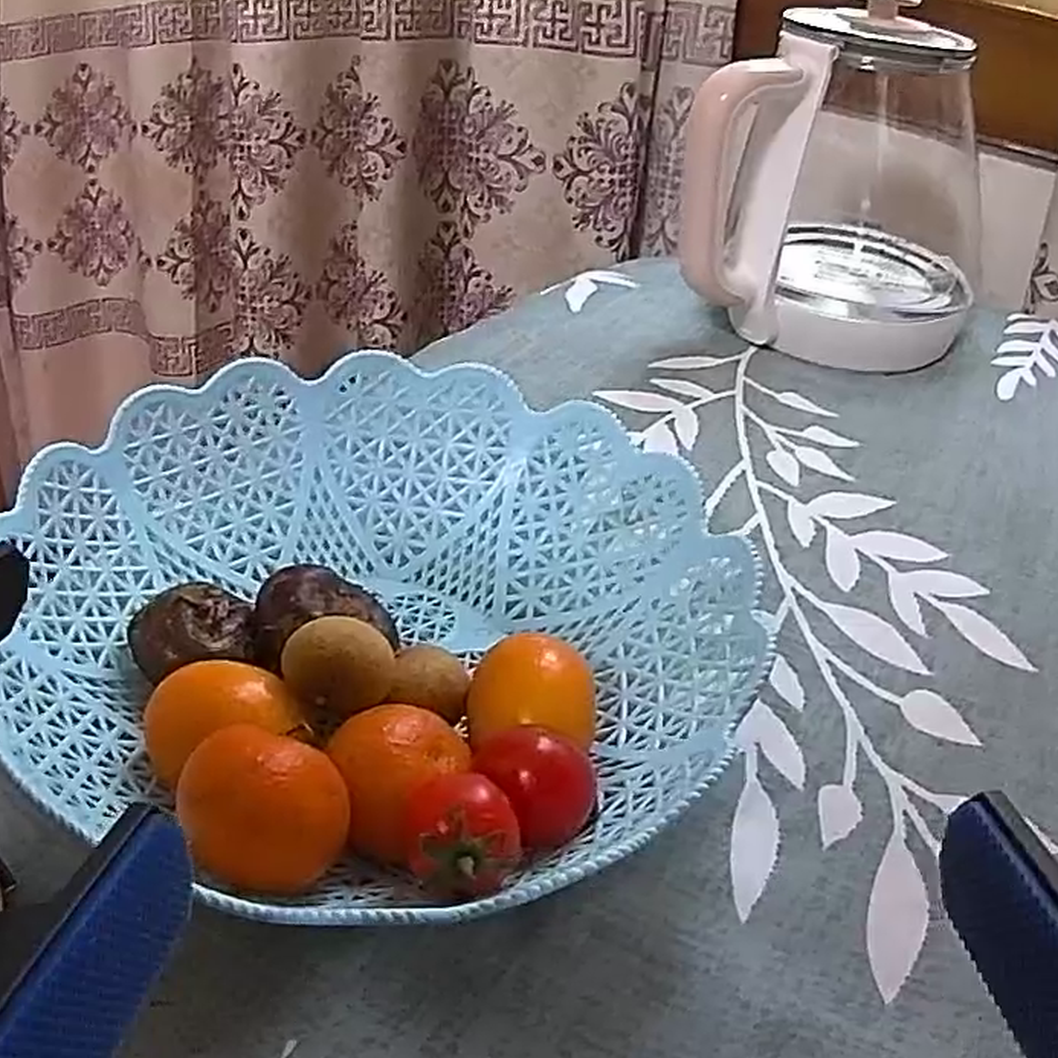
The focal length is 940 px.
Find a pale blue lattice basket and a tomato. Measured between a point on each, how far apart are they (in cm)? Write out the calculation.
Pale blue lattice basket: pixel (484, 513), depth ≈ 32.8 cm
Tomato: pixel (460, 823), depth ≈ 18.8 cm
Offset in the image plane ≈ 6.8 cm
Depth offset = 32.8 − 18.8 = 14.0 cm
Straight-line distance = √(offset in the image plane² + depth offset²) = √(6.8² + 14.0²) = 15.6 cm
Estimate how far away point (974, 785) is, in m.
0.261
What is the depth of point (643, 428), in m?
0.414
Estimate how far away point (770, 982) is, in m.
0.206
